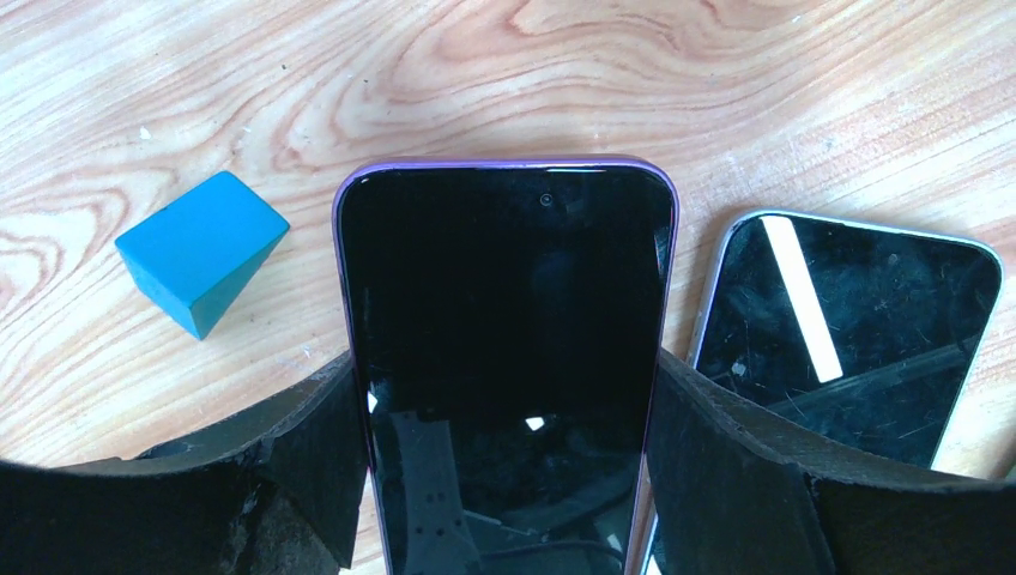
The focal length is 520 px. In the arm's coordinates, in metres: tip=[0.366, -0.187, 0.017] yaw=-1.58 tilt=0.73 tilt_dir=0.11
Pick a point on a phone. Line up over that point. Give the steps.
Phone: pixel (506, 254)
Where the gripper would land: (512, 352)
Offset right in the picture ≈ 0.003 m
Offset up in the picture ≈ 0.031 m
Picture right, in the arm's axes = (cos(yaw), sin(yaw)) = (cos(-1.58), sin(-1.58)) = (-0.009, -1.000)
Picture up, in the arm's axes = (-sin(yaw), cos(yaw)) = (1.000, -0.009)
Move = offset right * picture right + offset up * picture up = 0.003 * (-0.009, -1.000) + 0.031 * (1.000, -0.009) = (0.031, -0.003) m
Target = tip + move = (0.366, -0.187) + (0.031, -0.003) = (0.397, -0.190) m
Length of the move = sqrt(0.031^2 + (-0.003)^2) = 0.031 m
Lined up before the move (within 0.02 m)? 0.031 >= 0.02, so no
